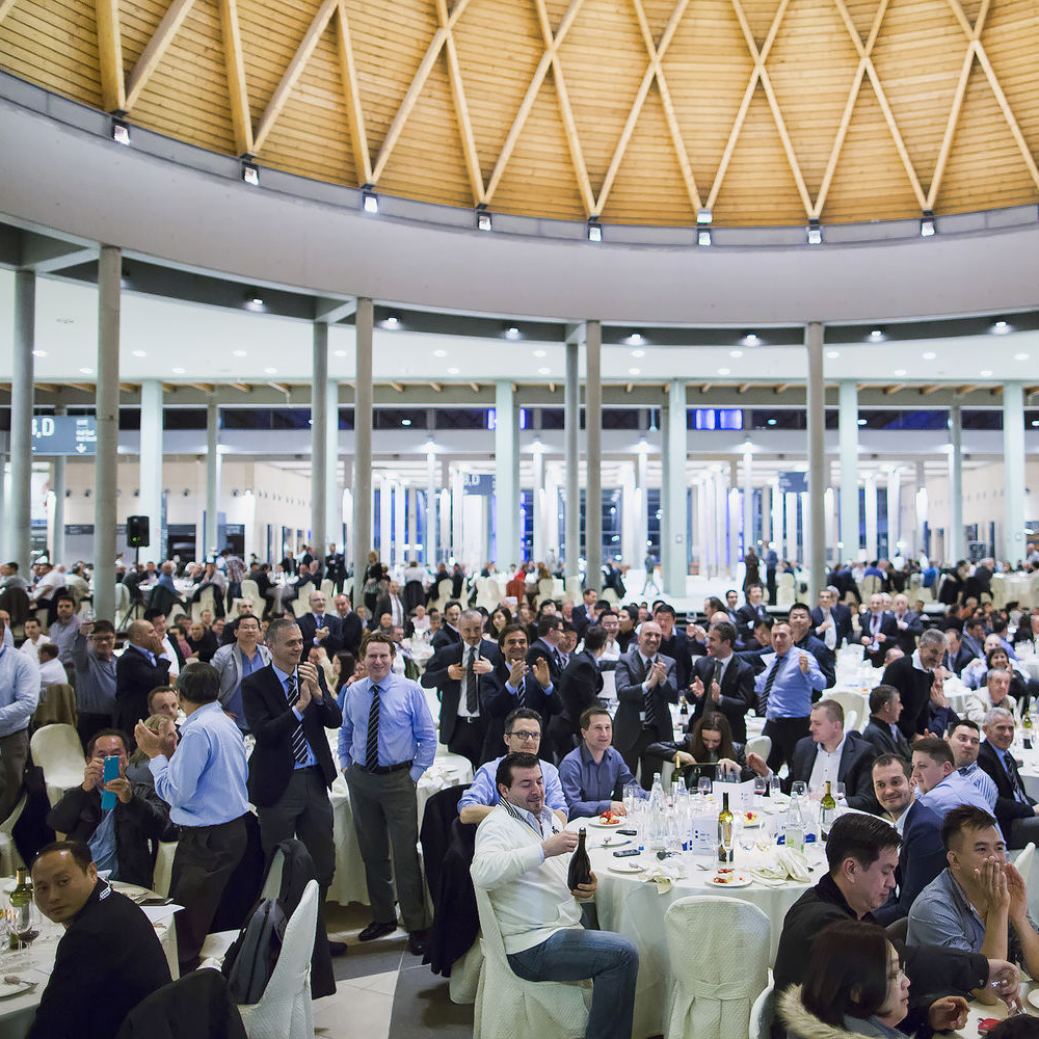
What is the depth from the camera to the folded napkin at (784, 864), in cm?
410.9
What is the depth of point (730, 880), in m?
3.969
